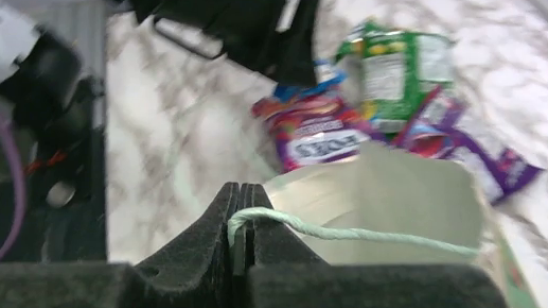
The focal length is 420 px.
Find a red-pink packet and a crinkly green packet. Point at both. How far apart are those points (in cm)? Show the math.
Red-pink packet: at (443, 131), depth ≈ 47.8 cm
Crinkly green packet: at (405, 63), depth ≈ 51.3 cm
Gap in the image plane ≈ 9.0 cm
Depth gap = 51.3 - 47.8 = 3.5 cm
Distance = √(gap in the image plane² + depth gap²) = √(9.0² + 3.5²) = 9.7 cm
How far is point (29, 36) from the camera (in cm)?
41.6
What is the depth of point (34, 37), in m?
0.421
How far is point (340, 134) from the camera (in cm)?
48.6
